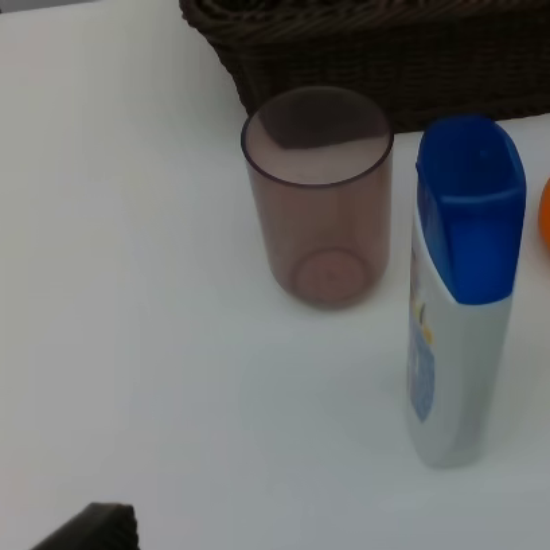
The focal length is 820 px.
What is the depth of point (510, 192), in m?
0.255
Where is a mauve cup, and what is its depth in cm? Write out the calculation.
Pixel: (316, 144)
Endpoints: (318, 88), (318, 305)
Size in pixels = 305 − 88 = 217 px
Real size ≈ 11.0 cm
Distance from the camera = focal length × real size ÷ size in pixels = 820 × 11.0 ÷ 217 = 41.6 cm
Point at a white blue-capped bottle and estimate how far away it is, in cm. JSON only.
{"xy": [469, 209], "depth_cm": 25.4}
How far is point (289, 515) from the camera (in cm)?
37.1
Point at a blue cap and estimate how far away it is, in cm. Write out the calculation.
Pixel: (469, 164)
Endpoints: (471, 116), (471, 304)
Size in pixels = 304 − 116 = 188 px
Real size ≈ 6.3 cm
Distance from the camera = focal length × real size ÷ size in pixels = 820 × 6.3 ÷ 188 = 27.5 cm
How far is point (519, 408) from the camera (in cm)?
40.3
